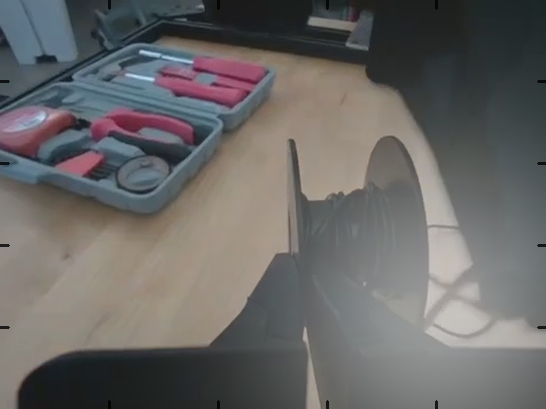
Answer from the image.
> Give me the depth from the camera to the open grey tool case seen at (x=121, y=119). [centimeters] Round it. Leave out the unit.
34
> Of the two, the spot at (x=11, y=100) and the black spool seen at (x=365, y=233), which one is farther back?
spot at (x=11, y=100)
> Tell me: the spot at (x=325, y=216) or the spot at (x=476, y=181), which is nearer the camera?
spot at (x=476, y=181)
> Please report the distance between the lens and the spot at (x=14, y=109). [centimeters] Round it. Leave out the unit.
34
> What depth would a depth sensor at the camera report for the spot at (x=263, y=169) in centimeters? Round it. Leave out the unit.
33
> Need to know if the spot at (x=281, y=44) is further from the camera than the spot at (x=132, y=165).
Yes
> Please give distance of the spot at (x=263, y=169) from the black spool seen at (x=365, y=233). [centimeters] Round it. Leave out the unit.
21
